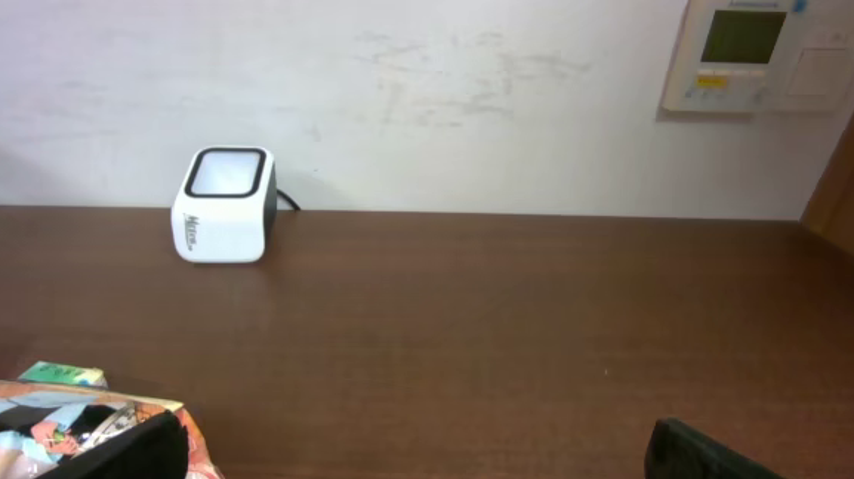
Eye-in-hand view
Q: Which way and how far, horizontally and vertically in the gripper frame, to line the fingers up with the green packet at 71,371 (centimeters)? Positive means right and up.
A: -22.3, -12.0
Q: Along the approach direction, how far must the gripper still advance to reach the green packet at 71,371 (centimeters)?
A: 17.8
